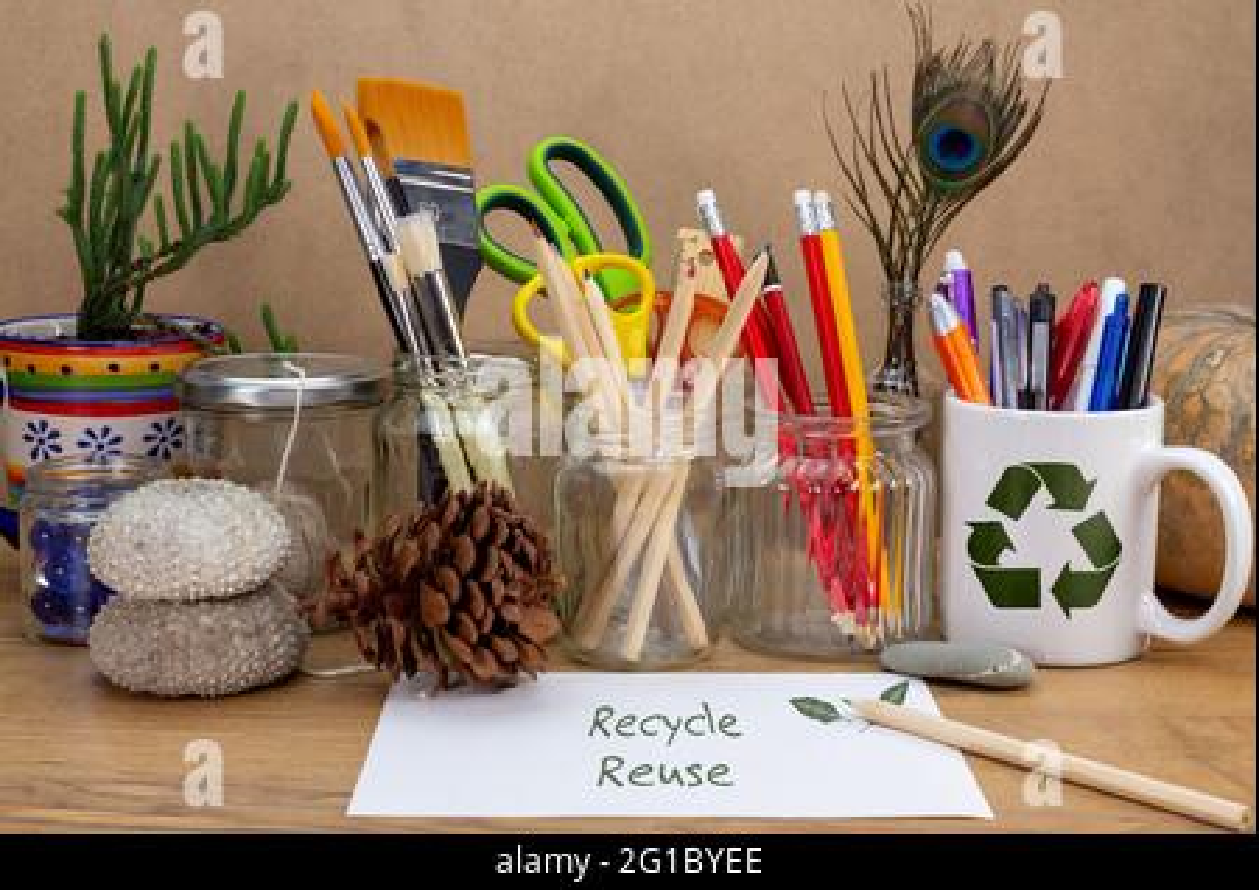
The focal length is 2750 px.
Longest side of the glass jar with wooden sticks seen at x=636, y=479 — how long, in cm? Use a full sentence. The estimate for the length of the glass jar with wooden sticks seen at x=636, y=479 is 14.4cm.
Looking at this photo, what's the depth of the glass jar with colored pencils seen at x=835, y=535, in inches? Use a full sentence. The glass jar with colored pencils seen at x=835, y=535 sits 39.4in from the camera.
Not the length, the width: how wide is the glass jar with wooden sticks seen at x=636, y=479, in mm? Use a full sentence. Width-wise, the glass jar with wooden sticks seen at x=636, y=479 comes in at 52mm.
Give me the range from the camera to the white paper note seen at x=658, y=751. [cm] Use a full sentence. Relative to the camera, the white paper note seen at x=658, y=751 sits at a depth of 90.5cm.
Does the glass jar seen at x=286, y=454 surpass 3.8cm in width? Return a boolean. true
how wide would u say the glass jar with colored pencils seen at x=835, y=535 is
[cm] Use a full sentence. The width across the glass jar with colored pencils seen at x=835, y=535 works out to 8.1cm.
